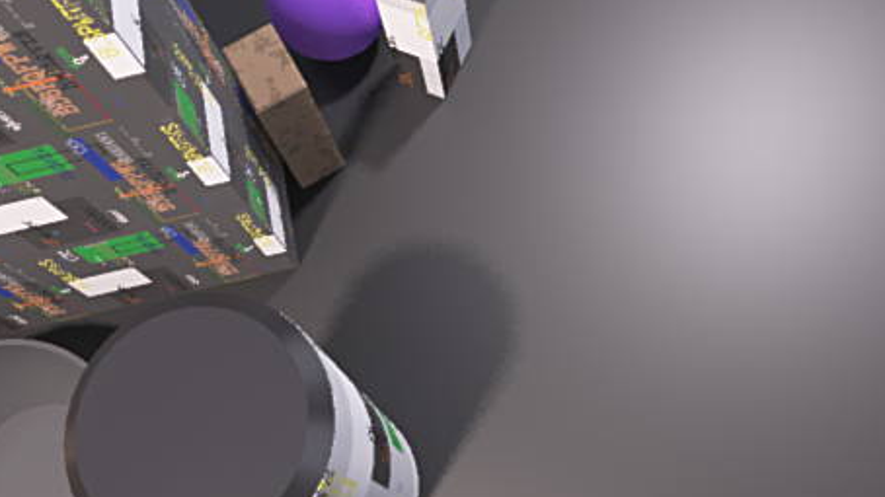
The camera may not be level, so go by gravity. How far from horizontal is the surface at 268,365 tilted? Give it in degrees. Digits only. 0
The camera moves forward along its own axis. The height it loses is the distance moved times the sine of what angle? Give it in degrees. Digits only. 70
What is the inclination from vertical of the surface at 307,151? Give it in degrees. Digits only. 0
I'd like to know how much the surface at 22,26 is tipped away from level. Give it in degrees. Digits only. 90
